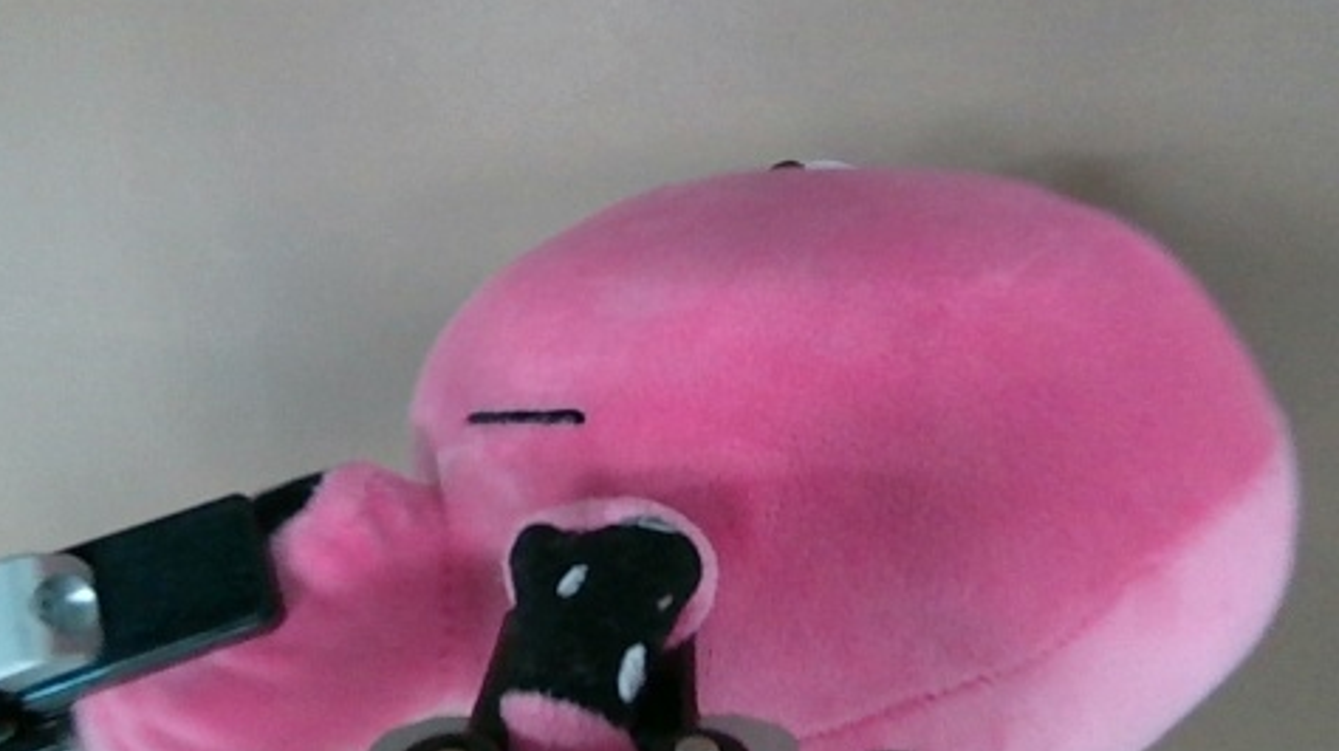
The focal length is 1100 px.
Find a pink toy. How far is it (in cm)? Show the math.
Location: (967, 450)
Opposite edges: (325, 479), (1291, 501)
Apparent size = sqrt((1291 - 325)^2 + (501 - 479)^2) = 966 px
True size: about 18.0 cm
Distance from the camera = focal length * true size / apparent size = 1100 * 18.0 / 966 = 20.5 cm
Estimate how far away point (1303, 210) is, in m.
0.430
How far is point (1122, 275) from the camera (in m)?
0.216
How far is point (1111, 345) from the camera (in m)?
0.204
